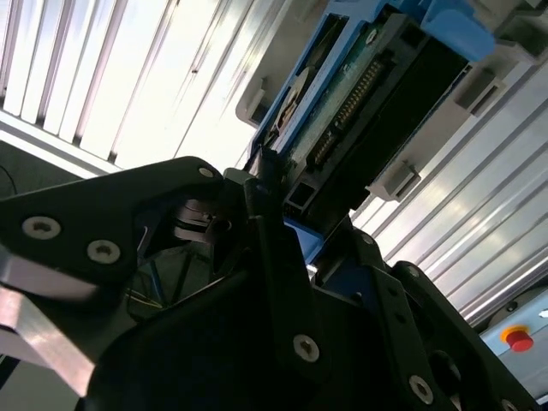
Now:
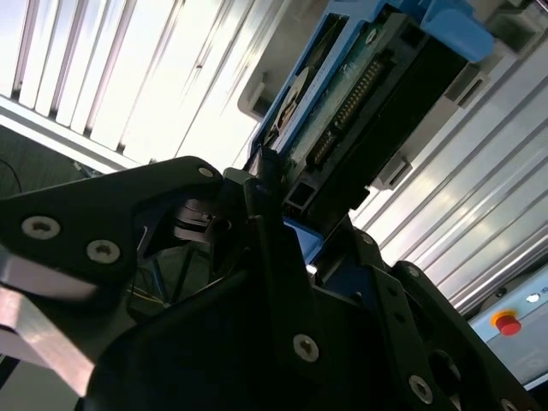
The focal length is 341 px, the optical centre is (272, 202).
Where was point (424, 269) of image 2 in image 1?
[433, 278]
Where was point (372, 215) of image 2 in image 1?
[378, 224]
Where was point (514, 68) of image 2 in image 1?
[529, 73]
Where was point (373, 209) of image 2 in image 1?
[380, 219]
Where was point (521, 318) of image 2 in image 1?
[533, 334]
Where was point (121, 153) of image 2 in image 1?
[112, 163]
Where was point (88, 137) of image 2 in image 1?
[78, 145]
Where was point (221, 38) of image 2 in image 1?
[218, 41]
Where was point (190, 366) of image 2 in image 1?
on the gripper
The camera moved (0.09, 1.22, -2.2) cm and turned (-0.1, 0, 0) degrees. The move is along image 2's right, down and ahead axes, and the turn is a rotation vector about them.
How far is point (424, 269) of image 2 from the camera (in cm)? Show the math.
Same point in image 1: (433, 278)
Lens distortion: small
Without the rotation = (433, 278) rotated by (0.1, 0, 0) degrees = (433, 277)
Parallax in x = 433 − 424 = 9 px, too small to triangulate
Estimated depth ≈ 49.8 cm
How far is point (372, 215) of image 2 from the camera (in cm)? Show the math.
Same point in image 1: (378, 224)
Lens distortion: small
Without the rotation = (378, 224) rotated by (0.1, 0, 0) degrees = (378, 223)
Parallax in y = 223 − 215 = 8 px, too small to triangulate
Estimated depth ≈ 44.8 cm
